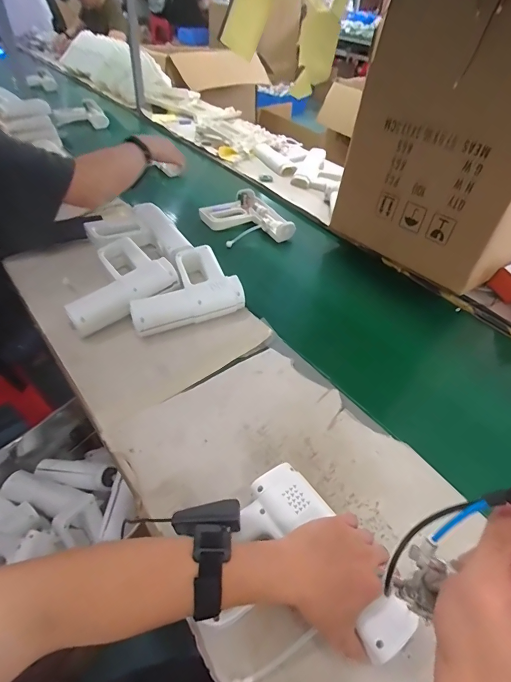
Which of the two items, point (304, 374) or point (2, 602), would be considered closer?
point (2, 602)

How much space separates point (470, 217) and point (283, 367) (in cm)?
45.2

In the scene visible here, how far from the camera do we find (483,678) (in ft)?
0.629

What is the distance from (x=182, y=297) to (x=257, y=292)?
18.0 cm

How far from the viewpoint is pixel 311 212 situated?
1101 millimetres

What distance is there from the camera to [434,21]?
1.971ft

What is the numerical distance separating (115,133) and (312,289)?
1.316m

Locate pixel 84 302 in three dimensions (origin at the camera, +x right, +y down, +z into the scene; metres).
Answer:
(-0.308, -0.068, 0.671)

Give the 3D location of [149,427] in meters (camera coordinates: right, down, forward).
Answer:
(-0.159, 0.130, 0.555)

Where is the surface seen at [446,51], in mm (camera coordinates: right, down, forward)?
(316, -478, 615)

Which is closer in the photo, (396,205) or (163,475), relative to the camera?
(163,475)

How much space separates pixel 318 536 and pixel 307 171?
114.8cm

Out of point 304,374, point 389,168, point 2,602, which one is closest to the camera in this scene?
point 2,602

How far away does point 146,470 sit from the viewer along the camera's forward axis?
0.516 metres

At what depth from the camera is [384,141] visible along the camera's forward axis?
75.9cm

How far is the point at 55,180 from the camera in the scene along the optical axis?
31.01 inches

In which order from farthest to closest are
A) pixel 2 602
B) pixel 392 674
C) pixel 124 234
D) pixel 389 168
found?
pixel 124 234 > pixel 389 168 > pixel 392 674 > pixel 2 602

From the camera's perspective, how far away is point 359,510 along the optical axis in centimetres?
48.3

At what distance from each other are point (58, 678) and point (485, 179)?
1274 mm

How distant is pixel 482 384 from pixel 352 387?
0.275 meters

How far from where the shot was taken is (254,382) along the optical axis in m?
0.628

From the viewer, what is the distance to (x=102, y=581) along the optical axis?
1.001 feet

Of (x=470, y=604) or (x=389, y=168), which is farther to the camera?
(x=389, y=168)
